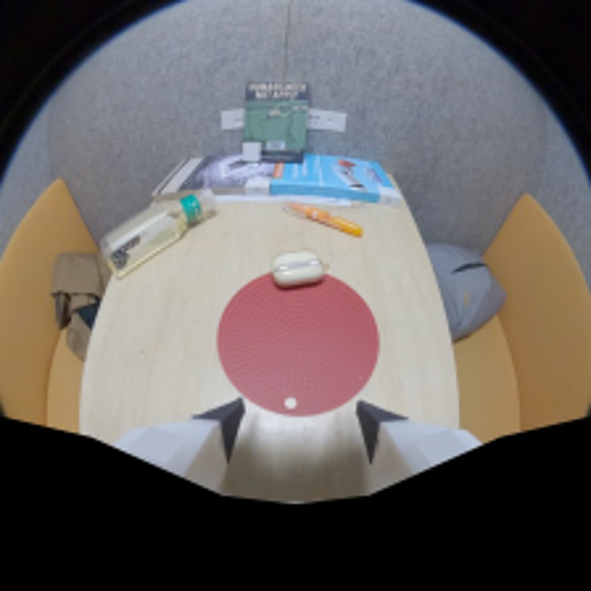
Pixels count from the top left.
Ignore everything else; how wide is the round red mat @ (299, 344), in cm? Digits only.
17.2
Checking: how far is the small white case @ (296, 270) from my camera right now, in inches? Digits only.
10.2
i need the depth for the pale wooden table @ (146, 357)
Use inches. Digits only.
8.5
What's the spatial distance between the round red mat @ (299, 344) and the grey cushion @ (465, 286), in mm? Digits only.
483
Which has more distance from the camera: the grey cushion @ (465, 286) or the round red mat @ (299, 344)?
grey cushion
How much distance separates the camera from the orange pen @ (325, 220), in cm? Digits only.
34.4
